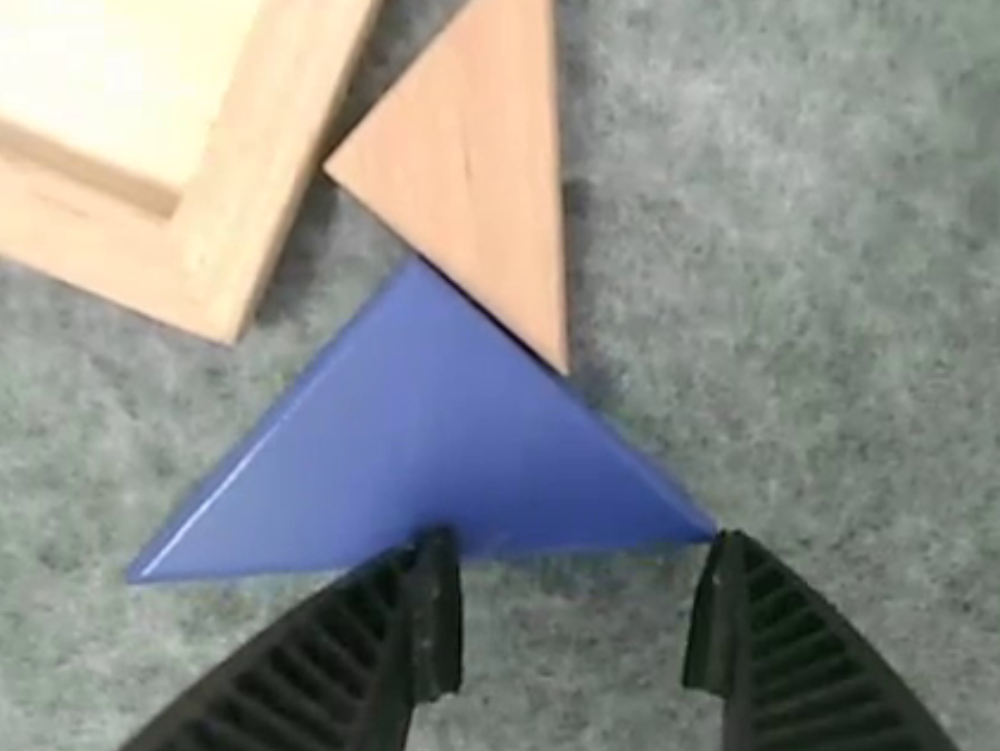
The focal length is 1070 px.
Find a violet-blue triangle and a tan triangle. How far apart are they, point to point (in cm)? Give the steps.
Violet-blue triangle: at (431, 452), depth ≈ 11.5 cm
Tan triangle: at (478, 158), depth ≈ 11.2 cm
Offset across the image ≈ 3.1 cm
Depth offset = 11.5 - 11.2 = 0.3 cm
Straight-line distance = √(offset across the image² + depth offset²) = √(3.1² + 0.3²) = 3.1 cm
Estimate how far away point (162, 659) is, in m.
0.125
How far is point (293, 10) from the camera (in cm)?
11.3
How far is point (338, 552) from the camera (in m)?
0.116
